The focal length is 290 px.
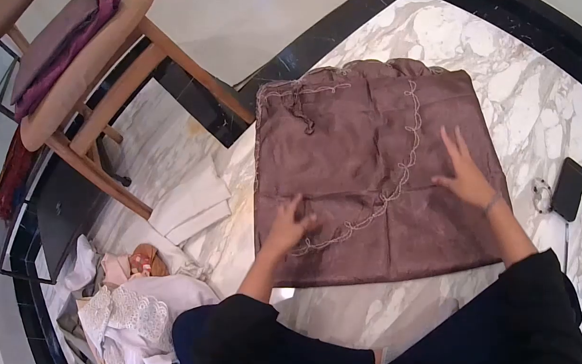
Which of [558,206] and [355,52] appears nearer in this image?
[558,206]

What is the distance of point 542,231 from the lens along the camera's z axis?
46.9cm

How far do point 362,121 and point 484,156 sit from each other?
30.5 centimetres

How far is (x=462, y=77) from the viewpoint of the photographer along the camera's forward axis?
0.642m

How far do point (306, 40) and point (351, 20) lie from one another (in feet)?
0.542

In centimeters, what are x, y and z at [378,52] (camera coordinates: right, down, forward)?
(24.3, -38.5, 76.9)

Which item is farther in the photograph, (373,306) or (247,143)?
(247,143)

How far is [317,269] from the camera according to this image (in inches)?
23.63

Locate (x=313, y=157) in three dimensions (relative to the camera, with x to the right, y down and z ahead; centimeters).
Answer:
(5.4, -5.8, 70.1)

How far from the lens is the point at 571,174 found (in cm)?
47.1

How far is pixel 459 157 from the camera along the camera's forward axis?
476mm

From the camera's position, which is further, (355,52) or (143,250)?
(355,52)

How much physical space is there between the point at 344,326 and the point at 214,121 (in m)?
1.010

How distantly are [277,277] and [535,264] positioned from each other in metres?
0.511

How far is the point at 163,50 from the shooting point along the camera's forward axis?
0.543 meters

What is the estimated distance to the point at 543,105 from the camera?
1.847 ft

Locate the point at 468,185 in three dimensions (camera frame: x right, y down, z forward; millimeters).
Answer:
(301, 3, 435)

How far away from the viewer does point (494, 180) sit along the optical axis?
0.528m

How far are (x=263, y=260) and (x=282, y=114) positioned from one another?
0.422 m

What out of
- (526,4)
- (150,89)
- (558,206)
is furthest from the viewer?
(150,89)

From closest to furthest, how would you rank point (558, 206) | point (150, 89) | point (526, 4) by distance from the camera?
1. point (558, 206)
2. point (526, 4)
3. point (150, 89)

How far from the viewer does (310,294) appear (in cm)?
59.6

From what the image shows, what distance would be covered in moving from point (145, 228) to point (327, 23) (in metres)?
0.848
